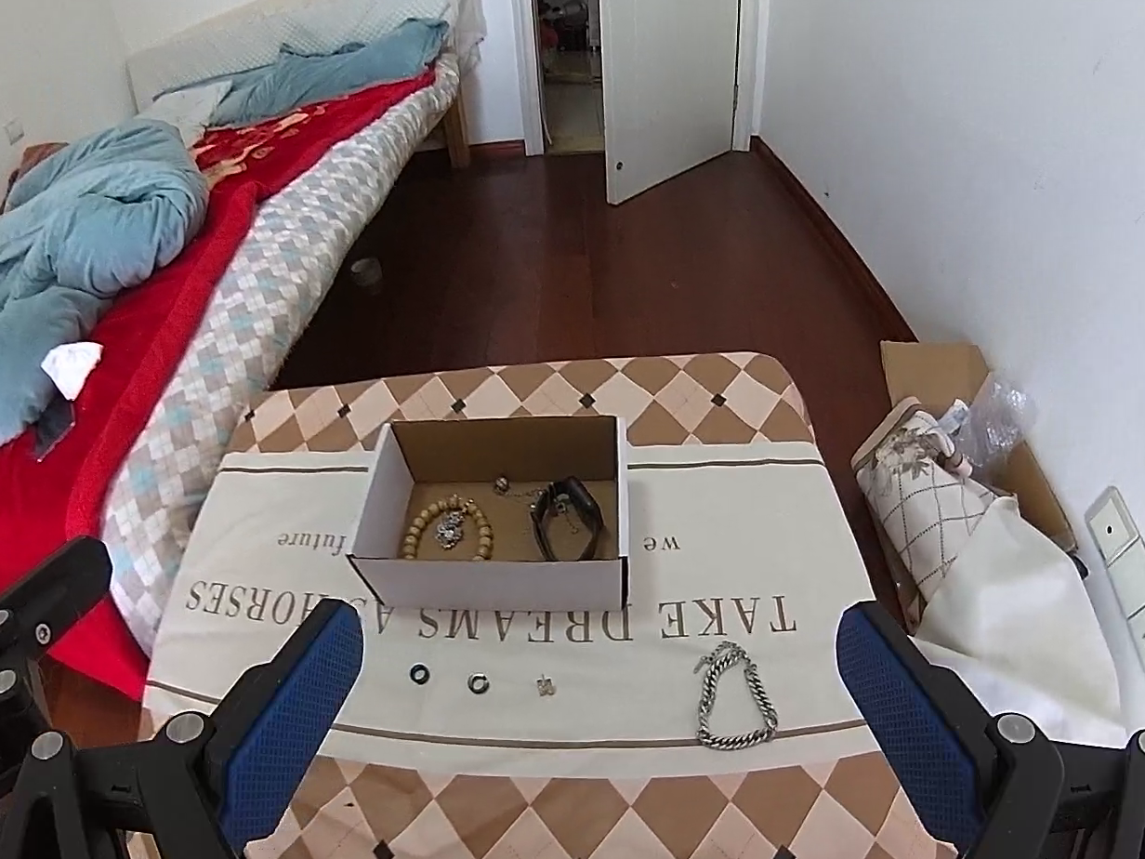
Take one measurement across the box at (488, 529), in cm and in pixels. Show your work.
Actual size ≈ 13.9 cm
Edges: (488, 609), (490, 419)
Size in pixels = √((490 - 488)² + (609 - 419)²) = 190 px
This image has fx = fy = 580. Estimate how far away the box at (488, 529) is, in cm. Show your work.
Depth = focal length · actual size / size in pixels = 580 · 13.9 / 190 = 42.4 cm
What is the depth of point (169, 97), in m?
1.518
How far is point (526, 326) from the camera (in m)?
1.357
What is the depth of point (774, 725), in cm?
32.1
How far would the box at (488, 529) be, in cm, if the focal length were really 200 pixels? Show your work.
Depth = focal length · actual size / size in pixels = 200 · 13.9 / 190 = 14.6 cm
